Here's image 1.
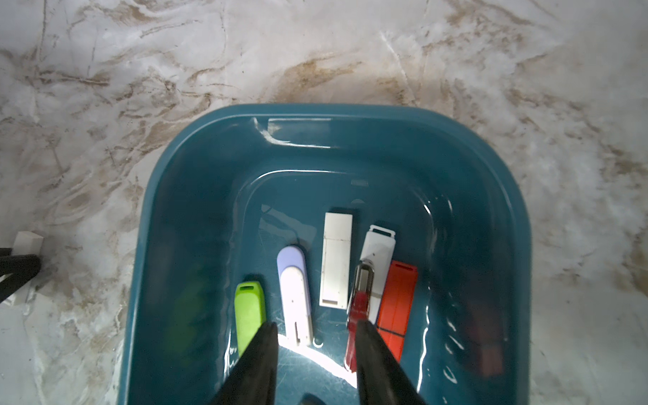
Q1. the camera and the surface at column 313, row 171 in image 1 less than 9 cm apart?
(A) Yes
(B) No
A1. B

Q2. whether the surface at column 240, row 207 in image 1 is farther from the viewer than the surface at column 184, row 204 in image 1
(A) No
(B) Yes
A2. B

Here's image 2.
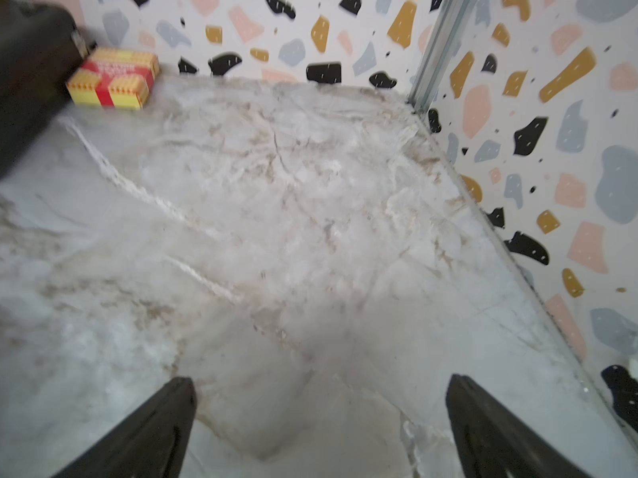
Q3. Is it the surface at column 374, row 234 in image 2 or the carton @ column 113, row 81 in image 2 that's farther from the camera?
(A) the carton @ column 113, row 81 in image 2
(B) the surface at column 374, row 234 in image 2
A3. A

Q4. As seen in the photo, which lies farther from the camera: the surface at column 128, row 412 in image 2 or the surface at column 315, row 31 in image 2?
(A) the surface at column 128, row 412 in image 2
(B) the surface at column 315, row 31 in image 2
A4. B

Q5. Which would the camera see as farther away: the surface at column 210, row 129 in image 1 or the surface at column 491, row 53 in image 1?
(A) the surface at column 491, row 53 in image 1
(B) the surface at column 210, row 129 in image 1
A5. A

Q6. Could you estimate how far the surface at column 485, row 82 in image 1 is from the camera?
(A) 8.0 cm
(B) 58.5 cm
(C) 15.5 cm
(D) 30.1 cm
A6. C

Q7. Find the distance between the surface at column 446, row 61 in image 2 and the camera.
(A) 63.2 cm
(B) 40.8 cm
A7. B

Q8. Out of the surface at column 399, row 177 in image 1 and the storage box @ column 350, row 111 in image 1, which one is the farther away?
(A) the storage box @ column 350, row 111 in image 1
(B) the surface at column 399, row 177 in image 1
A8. B

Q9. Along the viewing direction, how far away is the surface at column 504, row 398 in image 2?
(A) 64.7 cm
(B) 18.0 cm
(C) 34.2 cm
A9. B

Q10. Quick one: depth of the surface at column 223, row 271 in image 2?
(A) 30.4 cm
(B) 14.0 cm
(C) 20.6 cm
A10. C

